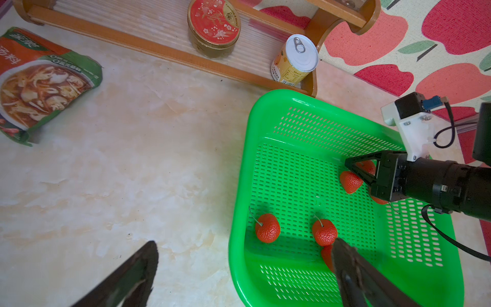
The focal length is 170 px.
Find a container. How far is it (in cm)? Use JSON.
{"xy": [213, 20], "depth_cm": 31.3}
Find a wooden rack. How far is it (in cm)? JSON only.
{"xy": [65, 11], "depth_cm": 28.2}
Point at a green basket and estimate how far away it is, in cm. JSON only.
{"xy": [302, 136], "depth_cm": 32.3}
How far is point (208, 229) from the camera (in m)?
0.26
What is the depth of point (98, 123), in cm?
25.5
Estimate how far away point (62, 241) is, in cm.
20.9
